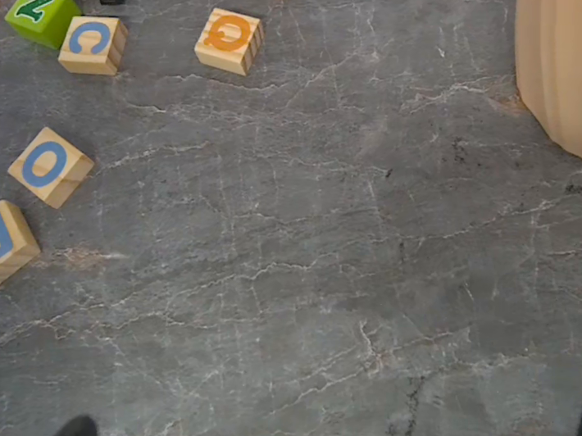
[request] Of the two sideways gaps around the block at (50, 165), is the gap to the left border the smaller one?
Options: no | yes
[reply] yes
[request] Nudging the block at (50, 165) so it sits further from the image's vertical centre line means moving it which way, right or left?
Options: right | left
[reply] left
